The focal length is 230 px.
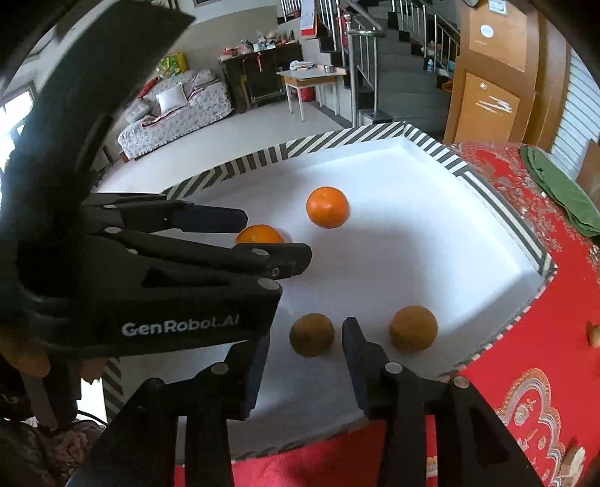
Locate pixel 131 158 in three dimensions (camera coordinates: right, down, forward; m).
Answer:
(-2.372, -1.498, 2.308)

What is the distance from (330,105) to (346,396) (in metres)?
2.71

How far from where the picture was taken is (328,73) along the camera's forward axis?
158.1cm

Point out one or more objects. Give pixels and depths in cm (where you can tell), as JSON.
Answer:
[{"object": "sofa", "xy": [176, 108], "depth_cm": 218.1}, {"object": "folded green cloth", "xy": [559, 194]}]

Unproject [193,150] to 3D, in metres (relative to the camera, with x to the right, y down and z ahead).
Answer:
(-1.152, -1.234, 2.046)

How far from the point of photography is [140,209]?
102mm

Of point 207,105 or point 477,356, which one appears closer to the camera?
point 477,356

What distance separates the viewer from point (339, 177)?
0.21 metres

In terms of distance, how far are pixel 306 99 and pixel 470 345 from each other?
312.1 cm

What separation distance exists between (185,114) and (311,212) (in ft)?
10.26

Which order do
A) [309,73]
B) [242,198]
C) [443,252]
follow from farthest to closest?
1. [309,73]
2. [242,198]
3. [443,252]

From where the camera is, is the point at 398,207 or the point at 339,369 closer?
the point at 339,369

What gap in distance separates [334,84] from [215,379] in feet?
8.29

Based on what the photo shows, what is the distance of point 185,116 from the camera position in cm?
220.7

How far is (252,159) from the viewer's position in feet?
0.66

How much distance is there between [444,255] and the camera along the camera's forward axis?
0.15 m

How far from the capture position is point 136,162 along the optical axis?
7.622 feet

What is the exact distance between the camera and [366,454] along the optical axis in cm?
9.4
